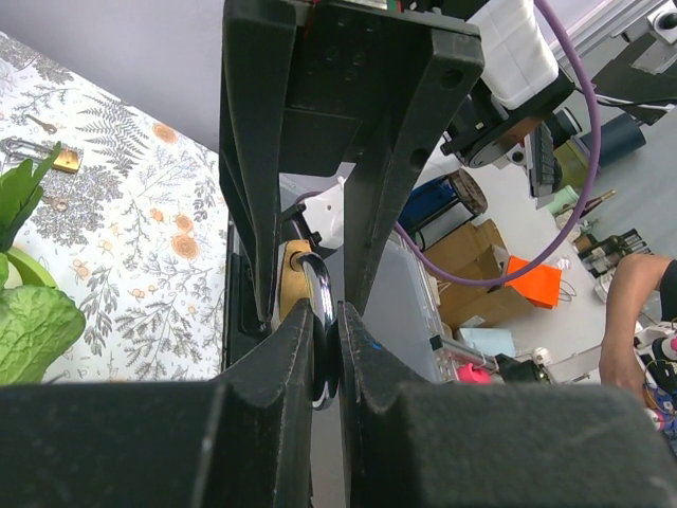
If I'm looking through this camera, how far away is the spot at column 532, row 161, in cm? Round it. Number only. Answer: 73
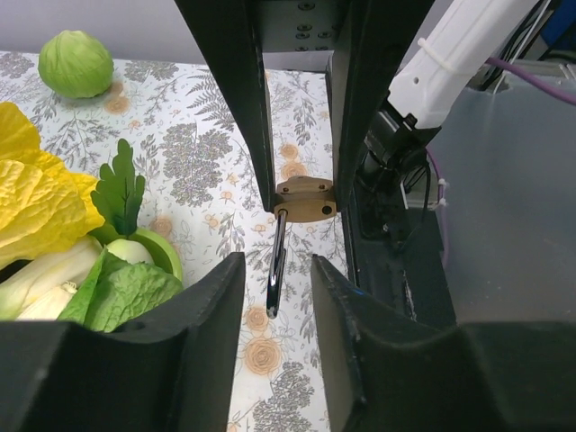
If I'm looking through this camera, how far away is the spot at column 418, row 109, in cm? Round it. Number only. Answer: 37
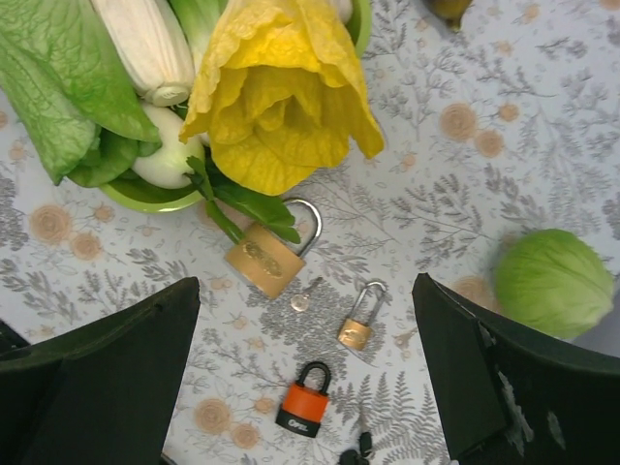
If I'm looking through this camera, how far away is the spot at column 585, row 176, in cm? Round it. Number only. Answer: 40
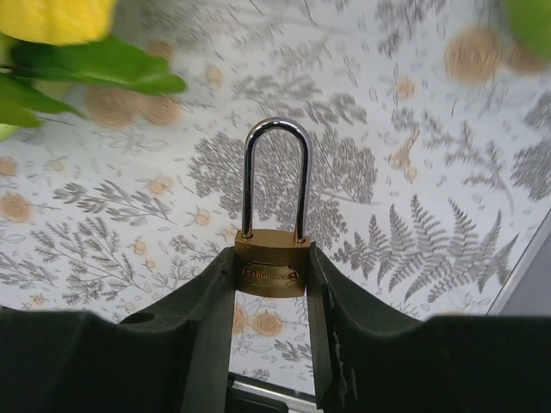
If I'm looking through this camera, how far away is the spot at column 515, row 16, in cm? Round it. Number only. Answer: 20
